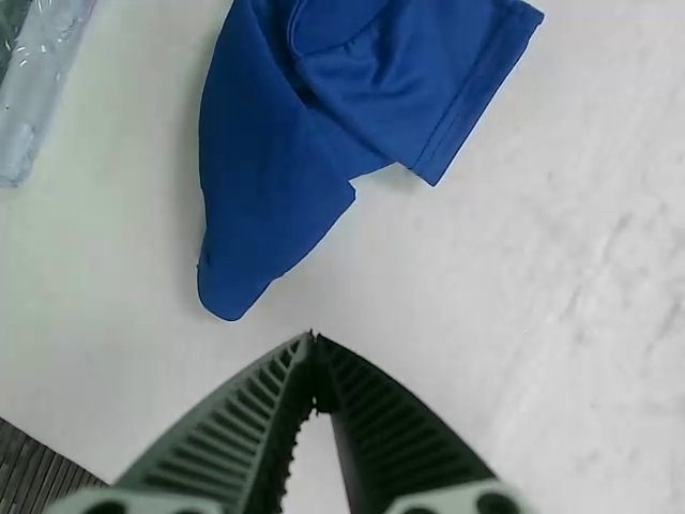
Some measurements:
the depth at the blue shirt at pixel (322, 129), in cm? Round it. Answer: 25
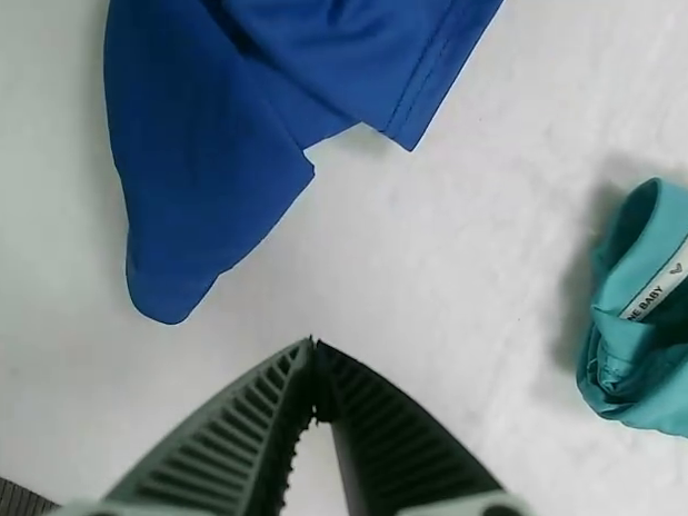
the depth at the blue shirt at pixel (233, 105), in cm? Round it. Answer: 20
